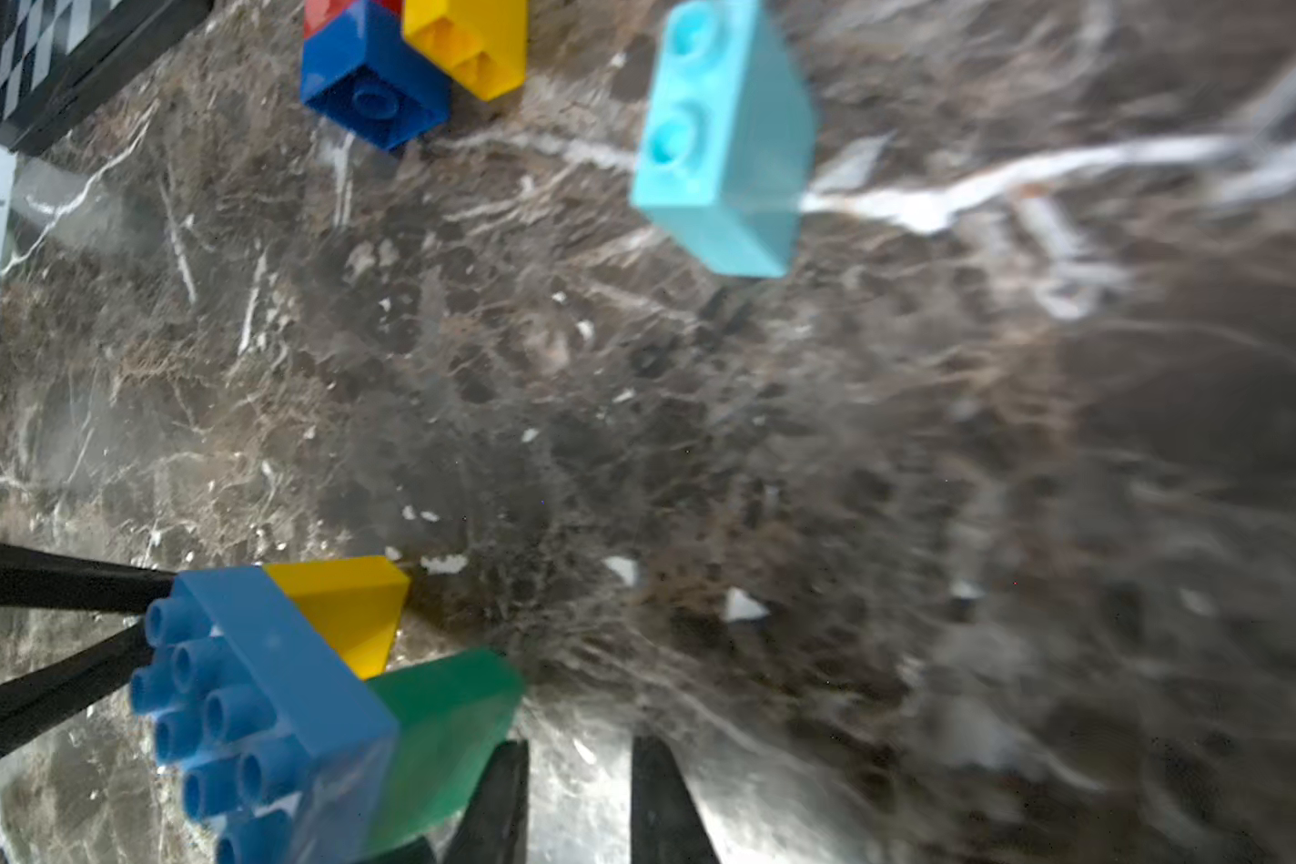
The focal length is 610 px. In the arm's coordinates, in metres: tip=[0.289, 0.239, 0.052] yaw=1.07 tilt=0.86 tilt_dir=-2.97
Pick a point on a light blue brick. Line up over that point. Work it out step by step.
Light blue brick: at (724, 132)
Spot straight below the gripper: (692, 701)
Gap right in the picture ≈ 0.028 m
Gap up in the picture ≈ 0.089 m
Picture right, in the arm's axes = (cos(yaw), sin(yaw)) = (cos(1.07), sin(1.07)) = (0.480, 0.877)
Picture up, in the arm's axes = (-sin(yaw), cos(yaw)) = (-0.877, 0.480)
Move = gap right · picture right + gap up · picture up = 0.028 · (0.480, 0.877) + 0.089 · (-0.877, 0.480) = (-0.065, 0.067) m
Goal = tip + move = (0.289, 0.239) + (-0.065, 0.067) = (0.224, 0.306) m
Distance to move = √((-0.065)² + 0.067²) = 0.093 m
Lined up before moving (within 0.02 m)? 0.093 ≥ 0.02, so no
